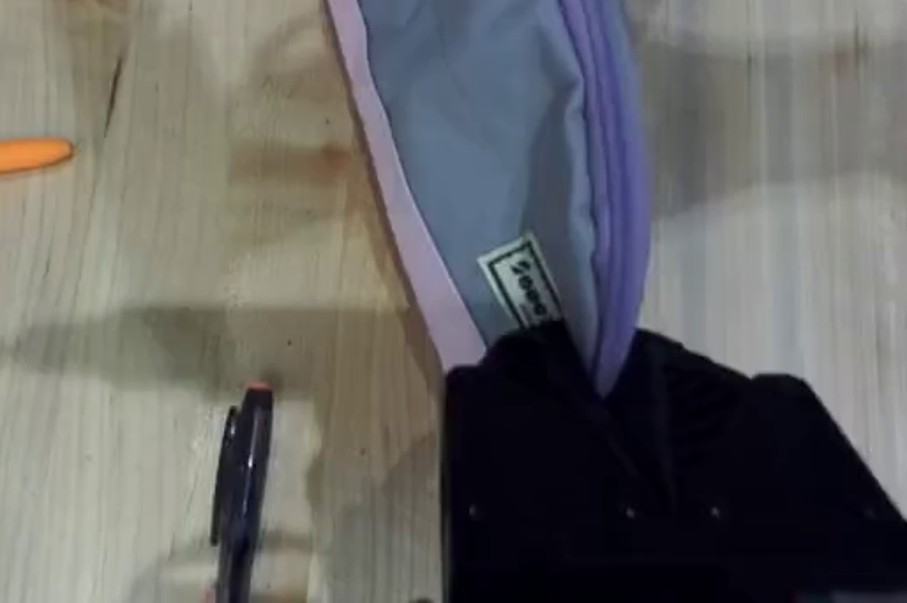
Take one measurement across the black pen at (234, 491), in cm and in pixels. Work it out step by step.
Real size: about 1.6 cm
Edges: (216, 489), (263, 495)
Size in pixels = sqrt((263 - 216)^2 + (495 - 489)^2) = 47 px
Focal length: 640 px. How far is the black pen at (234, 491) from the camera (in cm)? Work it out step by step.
Distance from the camera = focal length * real size / size in pixels = 640 * 1.6 / 47 = 21.8 cm
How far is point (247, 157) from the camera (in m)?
0.248
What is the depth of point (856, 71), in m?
0.318
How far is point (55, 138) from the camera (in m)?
0.231
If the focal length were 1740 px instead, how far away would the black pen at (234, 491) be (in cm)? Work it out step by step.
Distance from the camera = focal length * real size / size in pixels = 1740 * 1.6 / 47 = 59.2 cm
